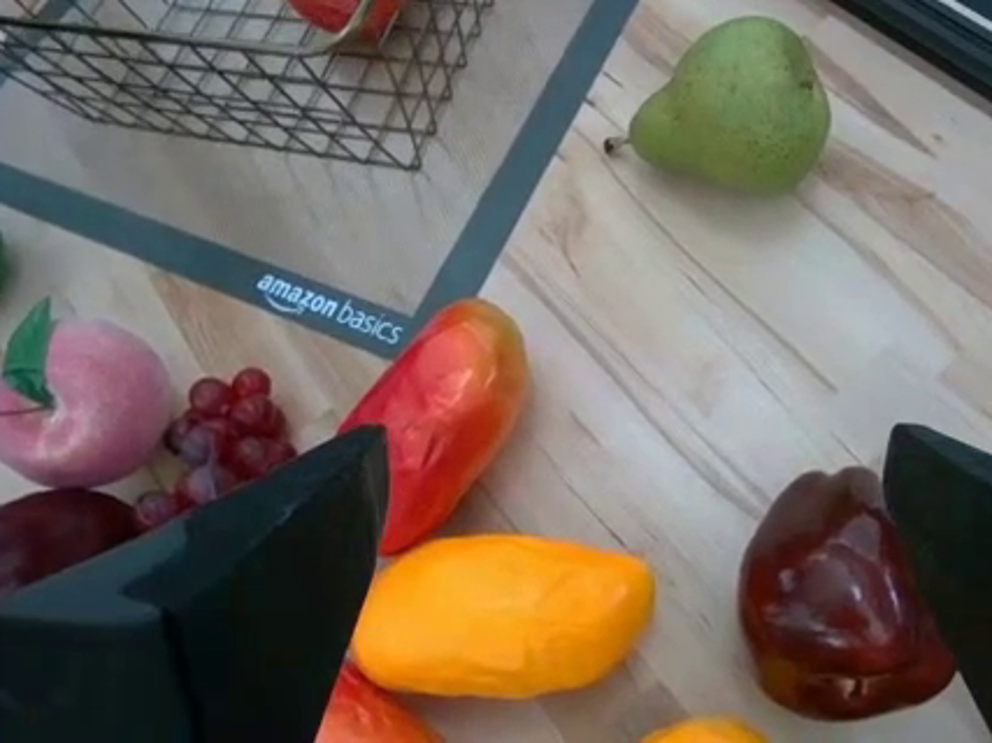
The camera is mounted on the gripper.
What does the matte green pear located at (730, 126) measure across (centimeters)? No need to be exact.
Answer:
It measures about 8 centimeters.
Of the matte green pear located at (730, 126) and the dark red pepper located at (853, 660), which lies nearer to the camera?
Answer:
I'd say the dark red pepper.
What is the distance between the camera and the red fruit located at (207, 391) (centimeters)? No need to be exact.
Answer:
35 centimeters.
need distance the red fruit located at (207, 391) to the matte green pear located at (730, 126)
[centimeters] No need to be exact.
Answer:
They're about 27 centimeters apart.
